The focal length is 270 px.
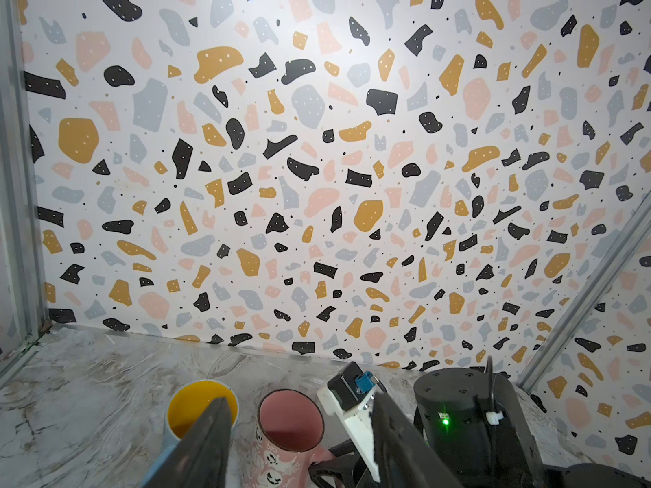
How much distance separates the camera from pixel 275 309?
59.0 centimetres

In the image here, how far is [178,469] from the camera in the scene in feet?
0.191

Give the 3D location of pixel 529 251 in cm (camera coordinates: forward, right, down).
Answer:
(67.9, 47.0, 2.0)

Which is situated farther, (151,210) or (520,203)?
(520,203)

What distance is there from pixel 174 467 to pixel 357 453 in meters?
0.275

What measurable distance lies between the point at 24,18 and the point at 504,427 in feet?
2.188

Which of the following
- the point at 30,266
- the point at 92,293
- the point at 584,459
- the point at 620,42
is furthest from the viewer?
the point at 584,459

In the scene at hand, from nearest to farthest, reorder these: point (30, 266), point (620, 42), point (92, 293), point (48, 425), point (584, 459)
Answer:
point (48, 425), point (30, 266), point (92, 293), point (620, 42), point (584, 459)

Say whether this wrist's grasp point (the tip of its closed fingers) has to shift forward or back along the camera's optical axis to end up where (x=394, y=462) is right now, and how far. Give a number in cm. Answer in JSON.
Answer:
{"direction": "back", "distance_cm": 1.9}

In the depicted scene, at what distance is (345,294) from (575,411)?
66.1 centimetres

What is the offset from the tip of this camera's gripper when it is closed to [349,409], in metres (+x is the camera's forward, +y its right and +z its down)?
(0.175, 0.031, 0.098)

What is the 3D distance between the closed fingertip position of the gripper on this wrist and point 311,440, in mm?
320

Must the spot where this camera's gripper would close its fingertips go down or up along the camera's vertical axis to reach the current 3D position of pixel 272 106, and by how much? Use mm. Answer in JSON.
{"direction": "up", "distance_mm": 264}

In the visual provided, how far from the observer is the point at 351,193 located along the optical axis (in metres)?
0.536

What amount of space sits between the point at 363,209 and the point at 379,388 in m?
0.336

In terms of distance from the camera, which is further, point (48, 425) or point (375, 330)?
point (375, 330)

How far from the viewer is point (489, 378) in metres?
0.212

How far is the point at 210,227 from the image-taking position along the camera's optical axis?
495 millimetres

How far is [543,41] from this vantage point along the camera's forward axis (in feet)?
1.711

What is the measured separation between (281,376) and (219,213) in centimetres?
32.7

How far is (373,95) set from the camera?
1.590 feet

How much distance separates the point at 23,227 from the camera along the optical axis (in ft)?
1.303

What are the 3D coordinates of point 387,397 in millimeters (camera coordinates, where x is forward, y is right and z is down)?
(88, 20, 47)

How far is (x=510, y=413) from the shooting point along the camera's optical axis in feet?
0.644

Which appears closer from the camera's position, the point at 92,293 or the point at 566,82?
the point at 92,293

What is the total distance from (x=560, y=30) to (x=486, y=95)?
0.143 m

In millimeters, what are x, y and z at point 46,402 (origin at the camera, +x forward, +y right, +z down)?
(355, -408, 216)
